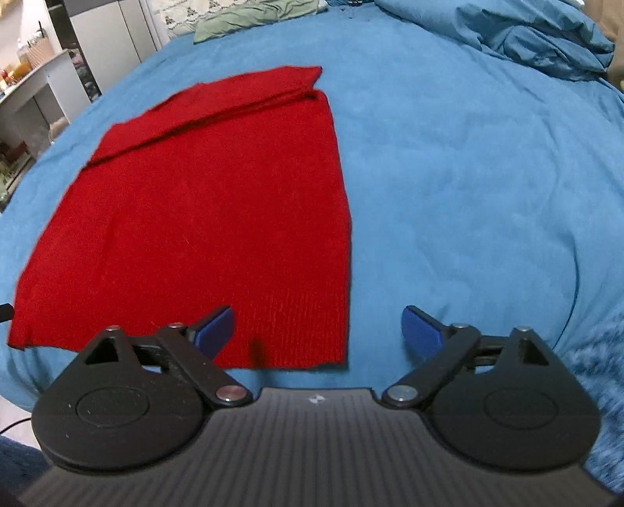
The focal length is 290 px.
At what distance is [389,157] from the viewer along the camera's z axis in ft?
0.846

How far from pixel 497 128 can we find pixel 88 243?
46.9cm

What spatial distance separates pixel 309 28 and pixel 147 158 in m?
0.763

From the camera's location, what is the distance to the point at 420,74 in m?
0.397

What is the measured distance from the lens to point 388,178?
0.239m

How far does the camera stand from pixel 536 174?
217mm

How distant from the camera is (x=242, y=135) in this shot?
1.050 ft

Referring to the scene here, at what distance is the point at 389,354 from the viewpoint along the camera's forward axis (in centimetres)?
14.6

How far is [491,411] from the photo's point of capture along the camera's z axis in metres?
0.045

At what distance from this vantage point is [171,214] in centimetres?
24.7

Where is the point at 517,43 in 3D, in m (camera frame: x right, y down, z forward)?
(0.463, -0.457, 0.442)

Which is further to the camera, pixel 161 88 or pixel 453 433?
pixel 161 88

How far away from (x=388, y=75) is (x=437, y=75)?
3.21 inches

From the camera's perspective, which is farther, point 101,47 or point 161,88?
point 101,47

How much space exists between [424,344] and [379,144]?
0.720 ft

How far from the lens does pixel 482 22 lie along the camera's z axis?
17.39 inches

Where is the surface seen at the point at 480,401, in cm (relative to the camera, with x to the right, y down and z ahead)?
(3.5, 3.5, 4.9)

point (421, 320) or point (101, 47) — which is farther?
point (101, 47)

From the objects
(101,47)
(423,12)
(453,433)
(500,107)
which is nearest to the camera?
(453,433)

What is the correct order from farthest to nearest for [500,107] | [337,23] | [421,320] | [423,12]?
1. [337,23]
2. [423,12]
3. [500,107]
4. [421,320]

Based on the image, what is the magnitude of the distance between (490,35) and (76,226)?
0.851 m

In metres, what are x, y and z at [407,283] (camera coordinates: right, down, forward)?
(0.055, 0.027, 0.172)

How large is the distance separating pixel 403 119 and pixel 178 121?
335mm
